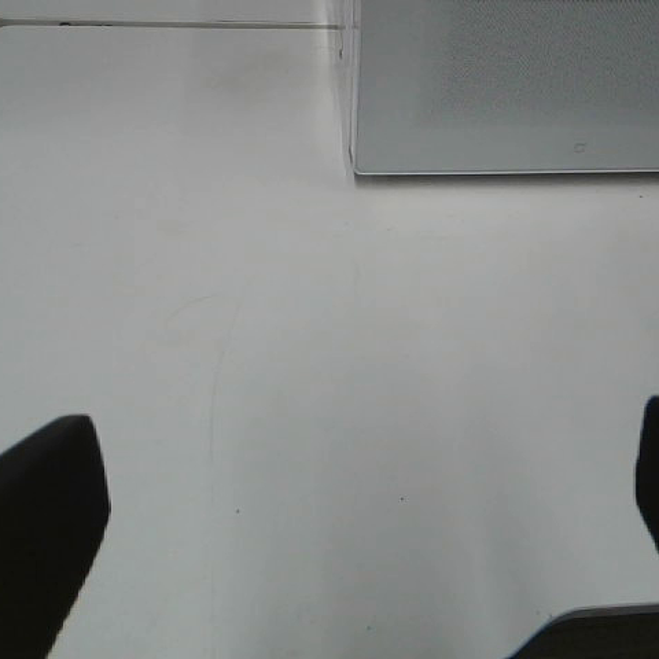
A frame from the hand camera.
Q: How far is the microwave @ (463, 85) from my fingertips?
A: 40.3 cm
